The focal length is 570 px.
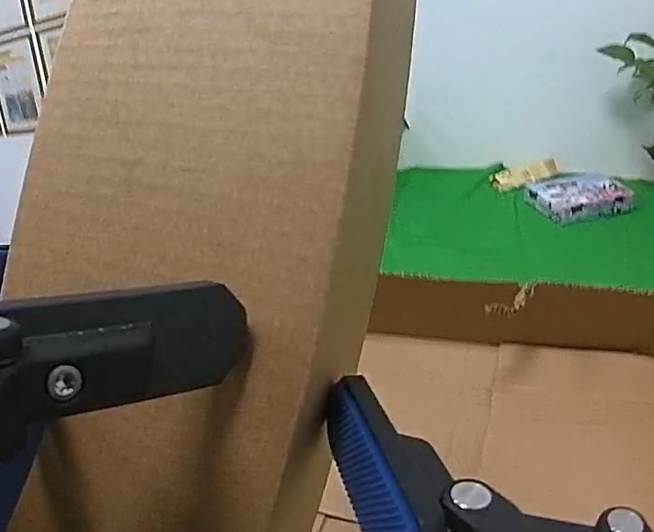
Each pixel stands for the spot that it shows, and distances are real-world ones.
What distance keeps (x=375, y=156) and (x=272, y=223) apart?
0.098ft

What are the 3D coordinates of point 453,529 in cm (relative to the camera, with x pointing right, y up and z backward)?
(2.2, -4.1, -8.0)

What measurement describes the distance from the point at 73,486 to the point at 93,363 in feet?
0.162

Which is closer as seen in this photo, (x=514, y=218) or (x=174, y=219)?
(x=174, y=219)

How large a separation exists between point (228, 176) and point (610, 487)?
0.359 metres

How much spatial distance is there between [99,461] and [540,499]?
0.329 meters

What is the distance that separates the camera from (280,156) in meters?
0.103

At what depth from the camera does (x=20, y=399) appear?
0.208 ft

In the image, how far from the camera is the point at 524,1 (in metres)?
0.985

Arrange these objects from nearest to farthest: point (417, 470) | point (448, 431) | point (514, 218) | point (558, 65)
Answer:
point (417, 470) < point (448, 431) < point (514, 218) < point (558, 65)

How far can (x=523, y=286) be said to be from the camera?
414mm

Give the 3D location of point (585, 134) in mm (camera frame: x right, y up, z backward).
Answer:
(561, 255, -1079)

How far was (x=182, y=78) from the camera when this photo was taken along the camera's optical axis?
108 millimetres

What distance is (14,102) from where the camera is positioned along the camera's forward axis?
1516 millimetres

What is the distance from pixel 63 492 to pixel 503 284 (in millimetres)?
368

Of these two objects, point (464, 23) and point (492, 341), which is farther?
point (464, 23)

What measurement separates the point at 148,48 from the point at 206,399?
0.074 m

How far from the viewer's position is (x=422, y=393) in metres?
0.424

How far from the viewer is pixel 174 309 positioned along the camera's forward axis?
0.087 m

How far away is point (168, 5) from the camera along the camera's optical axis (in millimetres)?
110

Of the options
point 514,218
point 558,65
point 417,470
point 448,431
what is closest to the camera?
point 417,470

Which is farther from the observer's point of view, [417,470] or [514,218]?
[514,218]

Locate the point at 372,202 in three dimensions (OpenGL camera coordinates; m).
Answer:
(0.010, 0.013, -0.120)
